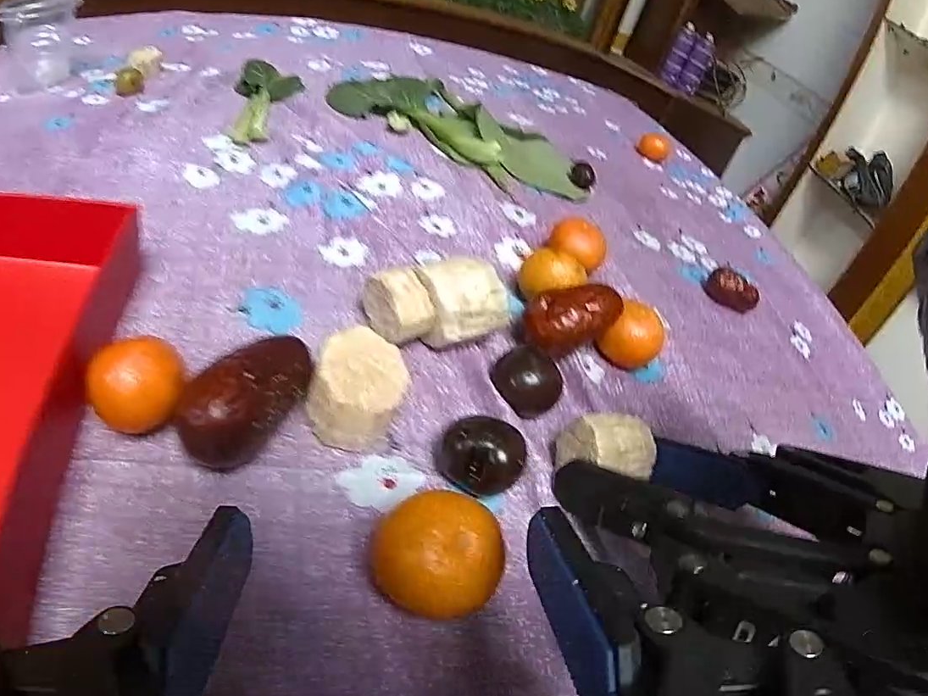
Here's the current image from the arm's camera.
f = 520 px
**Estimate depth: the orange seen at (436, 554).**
122 millimetres

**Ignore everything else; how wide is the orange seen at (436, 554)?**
35 millimetres

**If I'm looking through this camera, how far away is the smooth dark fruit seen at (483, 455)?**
159 millimetres

